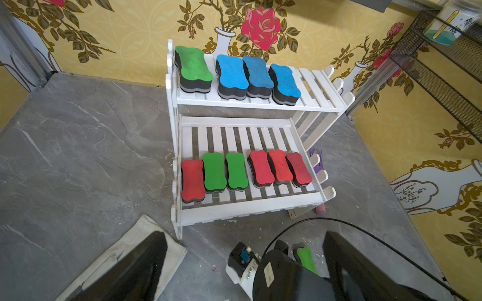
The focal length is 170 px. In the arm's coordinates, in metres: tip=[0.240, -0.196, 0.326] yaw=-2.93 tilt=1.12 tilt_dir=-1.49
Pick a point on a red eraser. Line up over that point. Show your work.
Red eraser: at (191, 167)
Going straight down, the gripper lands at: (203, 267)
Gap right in the image ≈ -0.049 m
Gap up in the image ≈ 0.131 m
Image right, in the arm's axes = (cos(yaw), sin(yaw)) = (cos(-2.93), sin(-2.93)) = (-0.978, -0.210)
Image up, in the arm's axes = (-sin(yaw), cos(yaw)) = (0.210, -0.978)
Move = gap right · image right + gap up · image up = -0.049 · (-0.978, -0.210) + 0.131 · (0.210, -0.978) = (0.075, -0.118) m
Target = tip + move = (0.240, -0.196) + (0.075, -0.118) = (0.315, -0.314) m
Length of the move = √(0.075² + (-0.118)²) = 0.140 m
Lined up to begin with (within 0.02 m)? 0.140 ≥ 0.02, so no
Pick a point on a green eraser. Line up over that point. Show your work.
Green eraser: at (213, 160)
Going straight down, the gripper lands at: (203, 267)
Gap right in the image ≈ -0.012 m (measured parallel to the ground, though from here the point appears right of the landing spot)
Gap up in the image ≈ 0.151 m
Image right, in the arm's axes = (cos(yaw), sin(yaw)) = (cos(-2.93), sin(-2.93)) = (-0.978, -0.210)
Image up, in the arm's axes = (-sin(yaw), cos(yaw)) = (0.210, -0.978)
Move = gap right · image right + gap up · image up = -0.012 · (-0.978, -0.210) + 0.151 · (0.210, -0.978) = (0.043, -0.145) m
Target = tip + move = (0.240, -0.196) + (0.043, -0.145) = (0.283, -0.341) m
Length of the move = √(0.043² + (-0.145)²) = 0.151 m
Lined up to begin with (within 0.02 m)? 0.151 ≥ 0.02, so no
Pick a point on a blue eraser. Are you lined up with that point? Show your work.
Blue eraser: at (230, 69)
Going straight down, the gripper lands at: (203, 267)
Gap right in the image ≈ -0.011 m (measured parallel to the ground, though from here the point appears right of the landing spot)
Gap up in the image ≈ 0.202 m
Image right, in the arm's axes = (cos(yaw), sin(yaw)) = (cos(-2.93), sin(-2.93)) = (-0.978, -0.210)
Image up, in the arm's axes = (-sin(yaw), cos(yaw)) = (0.210, -0.978)
Move = gap right · image right + gap up · image up = -0.011 · (-0.978, -0.210) + 0.202 · (0.210, -0.978) = (0.053, -0.195) m
Target = tip + move = (0.240, -0.196) + (0.053, -0.195) = (0.293, -0.391) m
Length of the move = √(0.053² + (-0.195)²) = 0.202 m
Lined up (within 0.02 m)? 0.202 ≥ 0.02, so no
